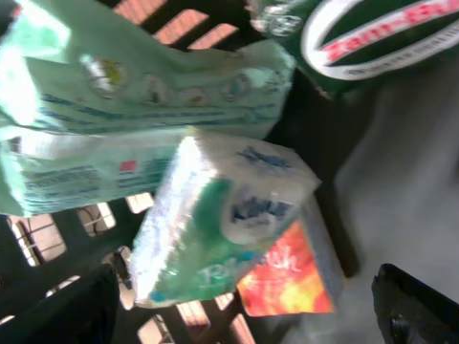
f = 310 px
Which gripper-frame move puts the fingers right at the snack bag seen at (238, 184)? I need it in cm.
Left 0.1 cm / up 2.6 cm / forward 1.5 cm
